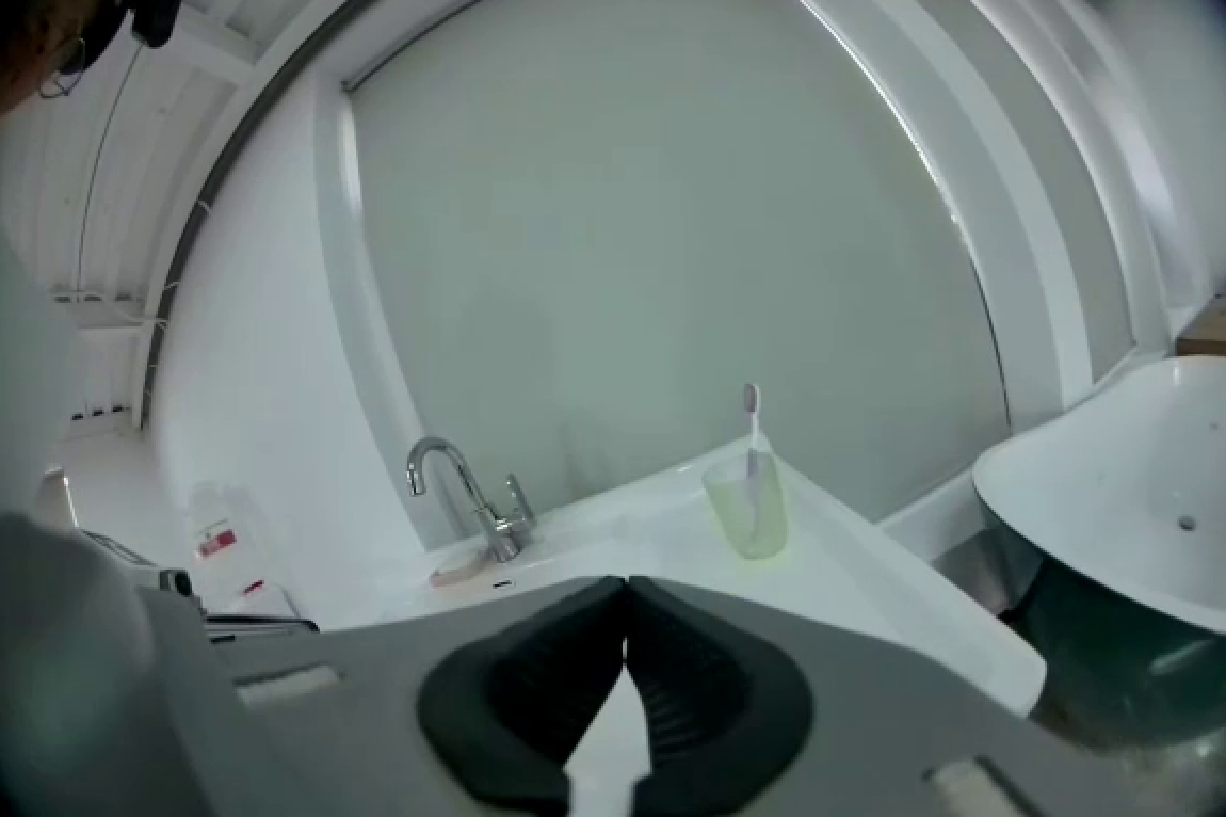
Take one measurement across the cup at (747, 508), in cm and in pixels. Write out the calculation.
True span ≈ 6.9 cm
Edges: (719, 518), (782, 497)
Span in the image = √((782 − 719)² + (518 − 497)²) = 66 px
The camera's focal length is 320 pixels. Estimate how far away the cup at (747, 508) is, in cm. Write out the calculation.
Distance = focal length × true span / span in the image = 320 × 6.9 / 66 = 33.5 cm
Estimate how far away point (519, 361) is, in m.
0.712
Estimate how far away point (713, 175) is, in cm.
61.1
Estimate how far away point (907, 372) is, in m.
0.614
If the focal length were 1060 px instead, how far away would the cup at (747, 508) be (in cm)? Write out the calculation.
Distance = focal length × true span / span in the image = 1060 × 6.9 / 66 = 110.8 cm
